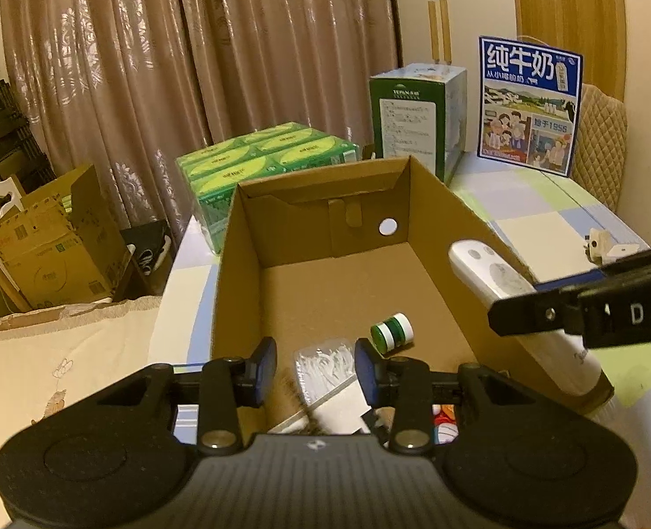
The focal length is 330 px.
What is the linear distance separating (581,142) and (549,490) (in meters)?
0.939

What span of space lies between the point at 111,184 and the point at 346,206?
59.12 inches

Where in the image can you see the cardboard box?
[236, 257]

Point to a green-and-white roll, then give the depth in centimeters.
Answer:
(391,332), 30.2 centimeters

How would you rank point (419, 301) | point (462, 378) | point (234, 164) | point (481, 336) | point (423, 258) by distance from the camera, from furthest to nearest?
point (234, 164)
point (423, 258)
point (419, 301)
point (481, 336)
point (462, 378)

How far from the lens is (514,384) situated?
0.079 meters

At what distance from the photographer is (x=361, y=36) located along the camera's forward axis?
47.23 inches

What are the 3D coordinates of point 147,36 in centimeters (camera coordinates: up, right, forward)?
(97.2, -74.8, 100.0)

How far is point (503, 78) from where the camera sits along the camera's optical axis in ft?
1.729

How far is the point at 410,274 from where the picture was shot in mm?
401

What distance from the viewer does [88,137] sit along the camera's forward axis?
1.198 meters

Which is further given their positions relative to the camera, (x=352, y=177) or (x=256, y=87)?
(x=256, y=87)

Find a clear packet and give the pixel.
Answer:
(325, 372)

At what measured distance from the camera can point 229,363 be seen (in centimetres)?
10.1

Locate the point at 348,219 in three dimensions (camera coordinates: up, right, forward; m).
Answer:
(0.056, 0.028, 0.407)

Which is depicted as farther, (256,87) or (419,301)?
(256,87)

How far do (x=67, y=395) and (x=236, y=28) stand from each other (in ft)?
4.611

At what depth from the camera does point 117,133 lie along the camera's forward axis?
1227 mm

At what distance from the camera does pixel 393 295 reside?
0.376m

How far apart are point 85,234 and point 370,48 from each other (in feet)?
4.456
